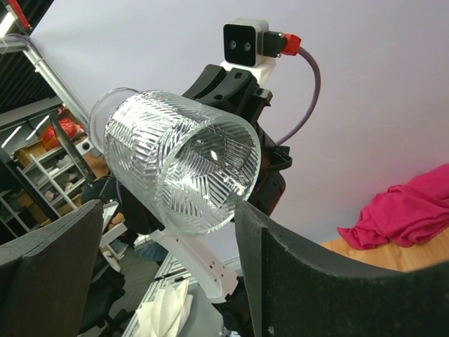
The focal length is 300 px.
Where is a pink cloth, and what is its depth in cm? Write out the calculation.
Position in the image: (410, 212)
Edge pixels: (390, 186), (429, 240)
Apparent size = √((429 - 390)² + (240 - 186)²) = 67 px
True size ≈ 14.5 cm
Depth = focal length × true size / apparent size = 300 × 14.5 / 67 = 64.9 cm
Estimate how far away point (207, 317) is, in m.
0.813
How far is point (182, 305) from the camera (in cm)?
89.1
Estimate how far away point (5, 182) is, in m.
4.182
